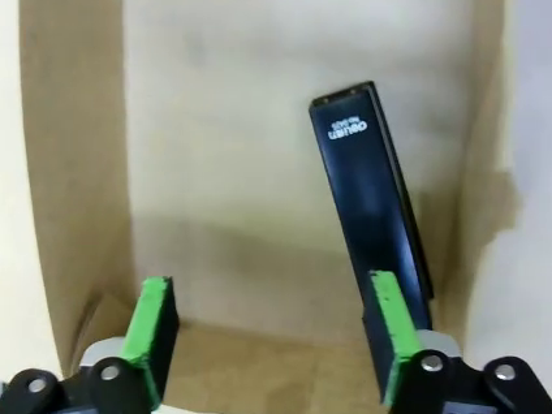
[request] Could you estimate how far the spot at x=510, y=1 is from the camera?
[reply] 13.2 cm
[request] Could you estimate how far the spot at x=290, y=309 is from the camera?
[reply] 26.7 cm
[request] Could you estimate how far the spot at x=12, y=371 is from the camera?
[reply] 21.2 cm
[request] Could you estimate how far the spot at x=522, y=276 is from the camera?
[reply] 23.6 cm
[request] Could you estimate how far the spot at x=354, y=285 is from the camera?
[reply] 25.5 cm
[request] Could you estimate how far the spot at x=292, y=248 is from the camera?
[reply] 25.6 cm
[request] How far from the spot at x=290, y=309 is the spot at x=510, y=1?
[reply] 19.6 cm
